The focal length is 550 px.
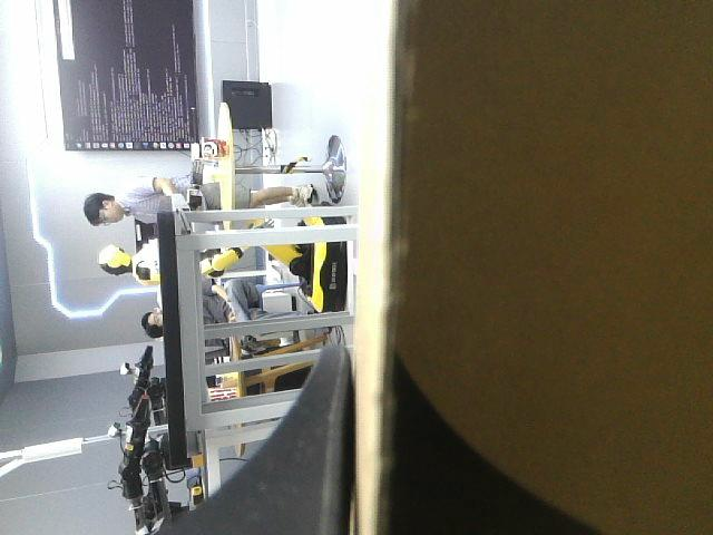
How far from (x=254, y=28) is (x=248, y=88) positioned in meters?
0.668

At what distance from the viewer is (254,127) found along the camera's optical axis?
514.3 centimetres

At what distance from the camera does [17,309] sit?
5.428 metres

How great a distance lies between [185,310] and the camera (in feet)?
5.709

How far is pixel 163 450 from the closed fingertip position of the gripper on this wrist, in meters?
2.107

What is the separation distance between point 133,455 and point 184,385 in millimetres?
338

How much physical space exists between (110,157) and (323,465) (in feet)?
18.924

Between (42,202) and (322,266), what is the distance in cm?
334.8

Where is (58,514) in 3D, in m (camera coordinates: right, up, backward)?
(-2.093, -1.955, -3.965)

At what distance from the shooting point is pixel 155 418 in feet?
7.398

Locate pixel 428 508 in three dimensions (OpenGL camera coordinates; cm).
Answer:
(0.8, -3.0, -6.2)

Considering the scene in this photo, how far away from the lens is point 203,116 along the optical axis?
213.39 inches

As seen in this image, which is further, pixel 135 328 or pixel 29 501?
pixel 135 328

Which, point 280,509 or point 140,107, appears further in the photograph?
point 140,107

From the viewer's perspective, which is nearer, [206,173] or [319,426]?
[319,426]

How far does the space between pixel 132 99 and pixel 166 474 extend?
4.119m

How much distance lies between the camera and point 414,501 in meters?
0.064

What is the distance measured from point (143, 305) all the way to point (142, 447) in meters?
4.073

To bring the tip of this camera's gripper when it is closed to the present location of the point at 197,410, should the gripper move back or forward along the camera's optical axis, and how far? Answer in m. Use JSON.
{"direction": "forward", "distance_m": 1.732}

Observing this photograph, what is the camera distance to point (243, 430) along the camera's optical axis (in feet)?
6.824

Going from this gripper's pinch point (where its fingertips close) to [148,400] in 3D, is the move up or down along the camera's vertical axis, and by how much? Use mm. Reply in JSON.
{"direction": "down", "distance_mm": 599}

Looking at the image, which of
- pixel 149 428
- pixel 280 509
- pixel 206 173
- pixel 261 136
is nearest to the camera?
pixel 280 509

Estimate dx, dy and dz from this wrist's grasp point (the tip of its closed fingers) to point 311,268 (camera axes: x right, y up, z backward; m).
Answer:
(-0.270, -0.150, -3.491)

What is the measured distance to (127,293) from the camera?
18.592 ft

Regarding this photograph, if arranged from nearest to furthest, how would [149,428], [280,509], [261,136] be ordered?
[280,509]
[149,428]
[261,136]

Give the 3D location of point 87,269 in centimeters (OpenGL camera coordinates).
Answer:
(-262.1, -28.5, -549.9)

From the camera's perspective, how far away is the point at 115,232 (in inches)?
216.24
